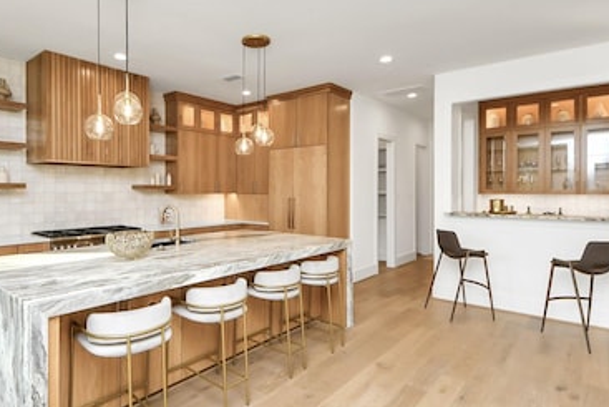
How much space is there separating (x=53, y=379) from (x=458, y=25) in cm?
373

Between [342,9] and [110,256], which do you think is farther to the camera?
[342,9]

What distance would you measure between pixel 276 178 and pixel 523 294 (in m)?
3.17

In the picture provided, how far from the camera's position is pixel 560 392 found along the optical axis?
9.45 feet

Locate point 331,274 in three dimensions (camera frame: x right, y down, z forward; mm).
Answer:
(182, 574, 3371)

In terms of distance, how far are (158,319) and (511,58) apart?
429 cm

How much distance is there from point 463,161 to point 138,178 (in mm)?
4339

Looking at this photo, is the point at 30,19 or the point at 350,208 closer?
the point at 30,19

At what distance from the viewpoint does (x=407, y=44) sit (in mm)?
3886

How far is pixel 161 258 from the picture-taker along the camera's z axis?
258cm

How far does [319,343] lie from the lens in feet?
11.4

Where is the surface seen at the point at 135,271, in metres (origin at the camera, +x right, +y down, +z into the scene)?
(-0.95, 0.37, 2.14)

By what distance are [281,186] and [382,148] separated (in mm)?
2182

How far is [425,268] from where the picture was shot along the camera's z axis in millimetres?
6860

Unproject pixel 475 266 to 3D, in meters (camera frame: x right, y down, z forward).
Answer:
(1.88, 0.70, 4.92)

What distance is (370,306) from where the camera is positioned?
4.63m

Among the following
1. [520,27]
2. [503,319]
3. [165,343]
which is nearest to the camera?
[165,343]

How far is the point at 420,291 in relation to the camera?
534cm

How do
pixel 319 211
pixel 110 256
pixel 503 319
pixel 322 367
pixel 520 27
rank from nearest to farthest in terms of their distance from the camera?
pixel 110 256 < pixel 322 367 < pixel 520 27 < pixel 503 319 < pixel 319 211

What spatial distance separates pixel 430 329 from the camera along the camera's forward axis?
156 inches

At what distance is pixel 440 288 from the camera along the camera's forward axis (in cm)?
503

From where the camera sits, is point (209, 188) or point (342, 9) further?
point (209, 188)

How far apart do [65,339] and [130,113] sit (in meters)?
1.37
